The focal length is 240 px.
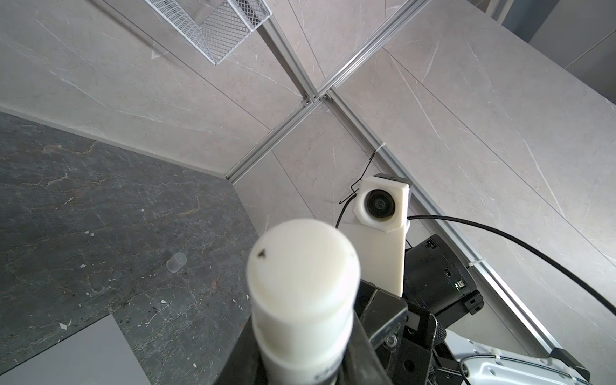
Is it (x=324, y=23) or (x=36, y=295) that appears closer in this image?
(x=36, y=295)

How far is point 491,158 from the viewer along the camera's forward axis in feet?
2.067

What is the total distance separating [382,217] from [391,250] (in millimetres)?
23

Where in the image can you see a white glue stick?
(302,275)

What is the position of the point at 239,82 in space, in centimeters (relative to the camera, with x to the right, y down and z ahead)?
(-18.2, -27.2, 60.7)

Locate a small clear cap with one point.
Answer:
[176, 262]

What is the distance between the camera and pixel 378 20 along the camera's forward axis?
73.0 centimetres

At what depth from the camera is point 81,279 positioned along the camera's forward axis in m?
0.314

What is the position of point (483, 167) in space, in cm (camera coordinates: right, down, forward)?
(46.8, -6.2, 63.3)

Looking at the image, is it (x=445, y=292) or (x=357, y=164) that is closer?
(x=445, y=292)

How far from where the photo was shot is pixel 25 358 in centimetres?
23.8

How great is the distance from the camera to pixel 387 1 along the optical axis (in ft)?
2.263

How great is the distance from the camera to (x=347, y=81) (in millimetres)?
807

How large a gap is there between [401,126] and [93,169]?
29.99 inches

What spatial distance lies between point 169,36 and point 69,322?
453 millimetres

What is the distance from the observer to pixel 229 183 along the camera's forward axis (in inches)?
33.14

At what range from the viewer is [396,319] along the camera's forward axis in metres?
0.139

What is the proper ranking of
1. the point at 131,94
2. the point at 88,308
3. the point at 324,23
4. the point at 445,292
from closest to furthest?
the point at 445,292 → the point at 88,308 → the point at 131,94 → the point at 324,23

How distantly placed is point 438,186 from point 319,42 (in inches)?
20.03
